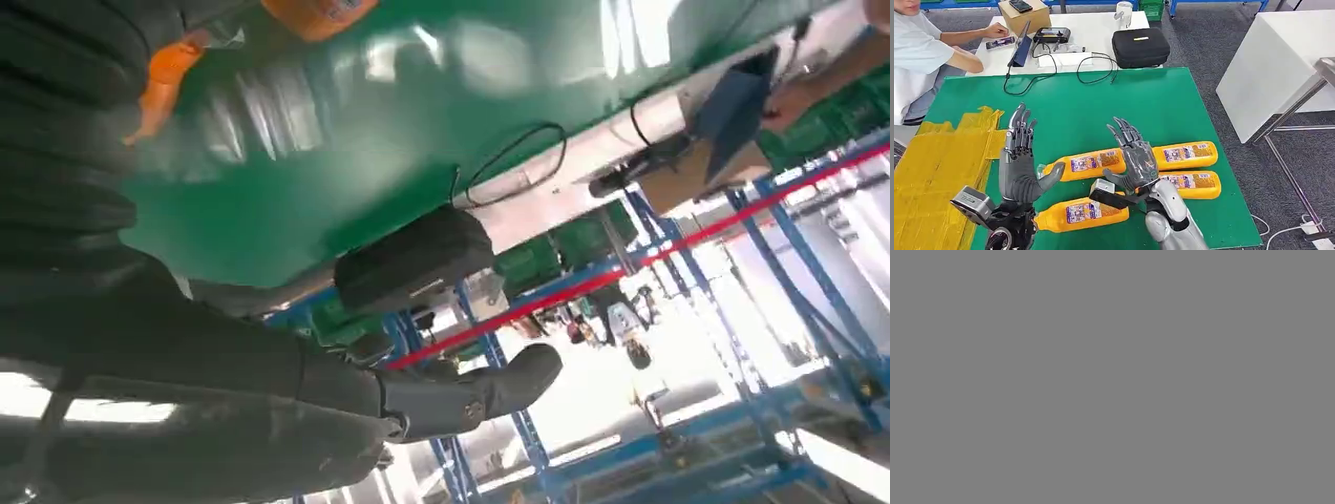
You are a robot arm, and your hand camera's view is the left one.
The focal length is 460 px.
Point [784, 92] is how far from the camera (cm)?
about 87.8 cm

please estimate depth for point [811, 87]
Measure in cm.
about 86.4 cm

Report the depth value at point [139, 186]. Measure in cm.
about 40.3 cm

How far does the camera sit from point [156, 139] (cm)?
about 36.3 cm

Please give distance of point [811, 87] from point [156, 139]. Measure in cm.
about 108.5 cm

